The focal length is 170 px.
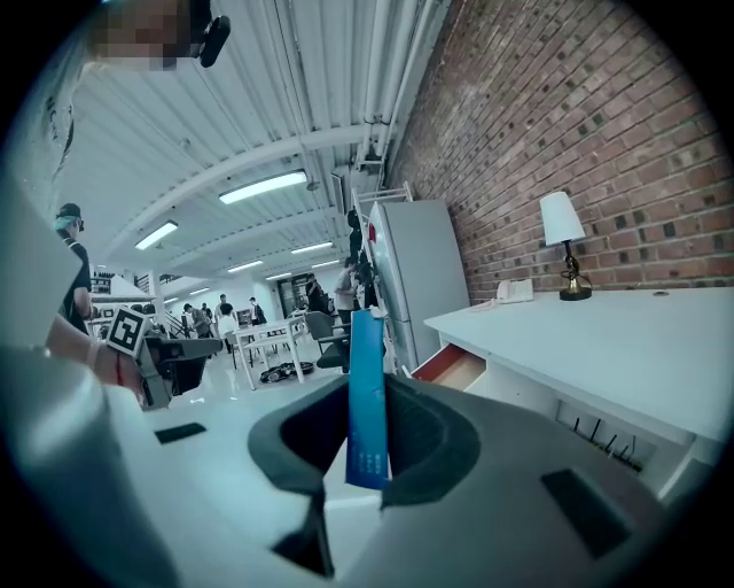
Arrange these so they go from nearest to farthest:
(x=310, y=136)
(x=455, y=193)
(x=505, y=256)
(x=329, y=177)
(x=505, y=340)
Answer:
1. (x=505, y=340)
2. (x=505, y=256)
3. (x=455, y=193)
4. (x=310, y=136)
5. (x=329, y=177)

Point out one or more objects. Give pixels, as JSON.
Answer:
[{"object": "box", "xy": [367, 389]}]

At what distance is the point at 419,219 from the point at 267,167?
2.206 metres

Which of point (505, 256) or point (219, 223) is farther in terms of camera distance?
point (219, 223)

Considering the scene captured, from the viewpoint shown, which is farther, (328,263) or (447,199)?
(328,263)

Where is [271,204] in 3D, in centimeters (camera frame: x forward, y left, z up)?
(277.5, 173.5, 158.3)

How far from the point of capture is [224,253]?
3.498 meters

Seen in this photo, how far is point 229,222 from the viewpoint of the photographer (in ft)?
9.202

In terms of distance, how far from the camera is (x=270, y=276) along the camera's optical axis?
3821 millimetres

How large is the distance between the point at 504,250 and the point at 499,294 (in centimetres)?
35.4

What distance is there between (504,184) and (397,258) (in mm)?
761

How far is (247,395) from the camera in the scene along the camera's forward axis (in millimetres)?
1628

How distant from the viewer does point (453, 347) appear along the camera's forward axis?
715 mm

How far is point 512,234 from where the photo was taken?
73.7cm

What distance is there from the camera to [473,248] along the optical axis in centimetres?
108.2

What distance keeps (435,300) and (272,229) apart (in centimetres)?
360.3

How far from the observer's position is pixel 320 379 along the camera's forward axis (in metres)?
1.888

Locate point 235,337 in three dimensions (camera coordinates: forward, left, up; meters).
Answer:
(2.542, 2.251, -0.807)
